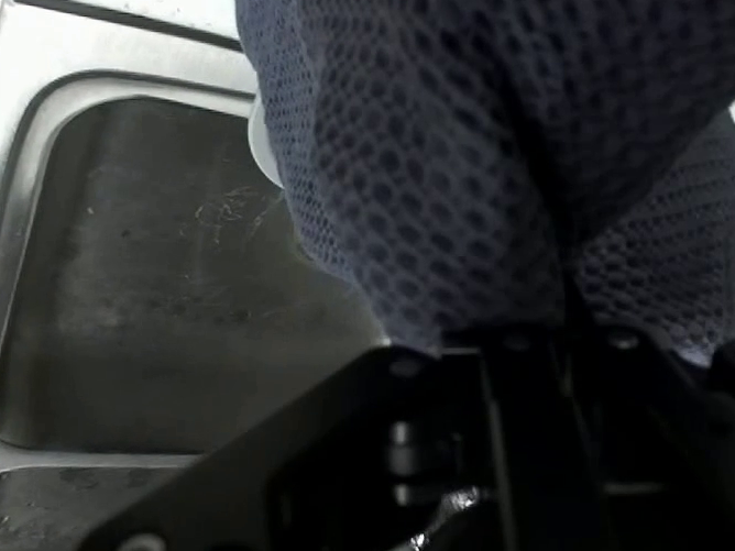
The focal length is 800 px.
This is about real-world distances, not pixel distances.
distance from point [648, 113] to point [9, 308]	0.505 m.
closer: point [425, 305] or point [622, 290]	Point [425, 305].
dist point [622, 290] to point [369, 257]	0.053 m.
